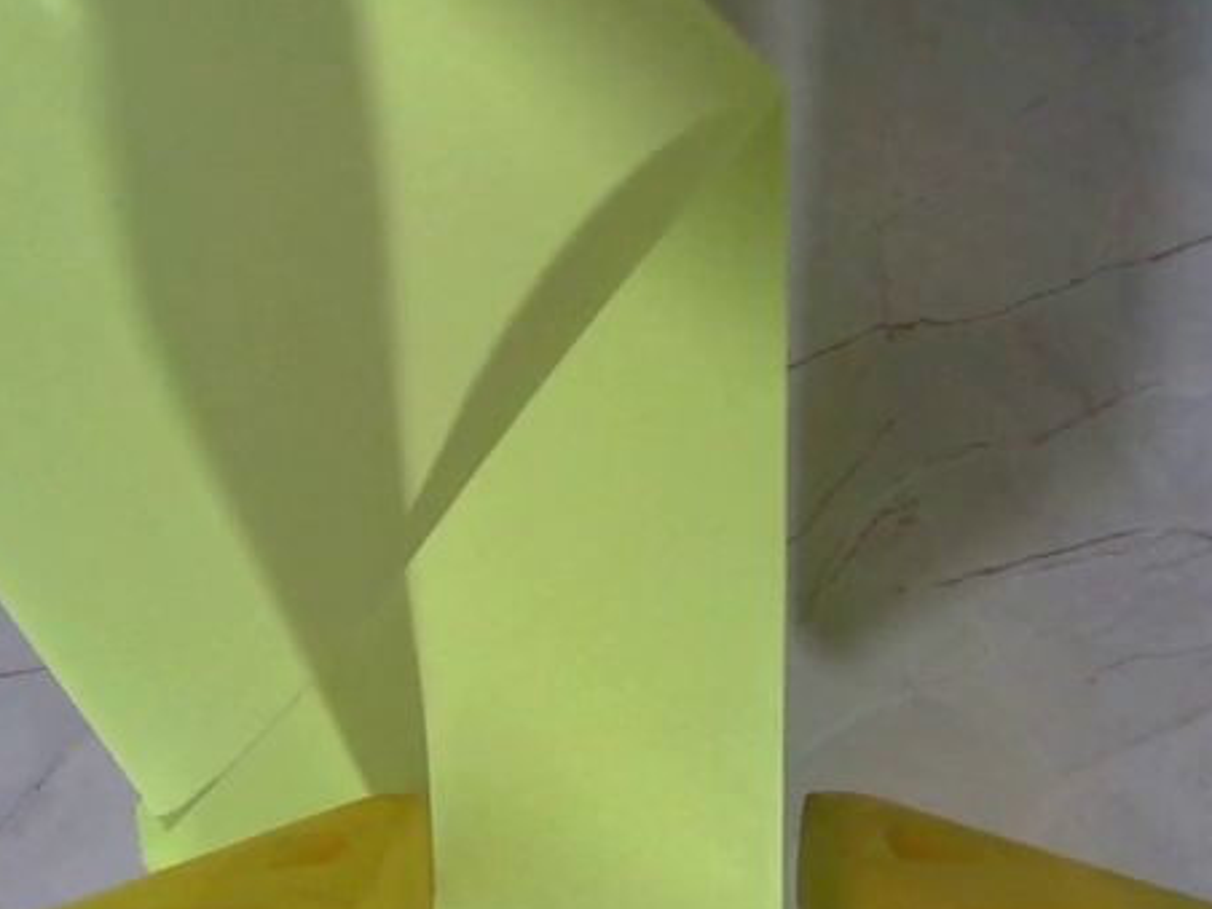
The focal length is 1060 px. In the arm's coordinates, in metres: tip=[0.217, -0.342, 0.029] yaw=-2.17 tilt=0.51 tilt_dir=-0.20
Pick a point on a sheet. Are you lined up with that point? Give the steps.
Sheet: at (593, 693)
Spot straight below the gripper: (627, 827)
Offset right in the picture ≈ -0.003 m
Offset up in the picture ≈ 0.014 m
Picture right, in the arm's axes = (cos(yaw), sin(yaw)) = (cos(-2.17), sin(-2.17)) = (-0.564, -0.826)
Picture up, in the arm's axes = (-sin(yaw), cos(yaw)) = (0.826, -0.564)
Move = offset right * picture right + offset up * picture up = -0.003 * (-0.564, -0.826) + 0.014 * (0.826, -0.564) = (0.013, -0.005) m
New position = tip + move = (0.217, -0.342) + (0.013, -0.005) = (0.230, -0.347) m
Distance to move = sqrt(0.013^2 + (-0.005)^2) = 0.014 m
Lined up (within 0.02 m)? 0.014 < 0.02, so yes
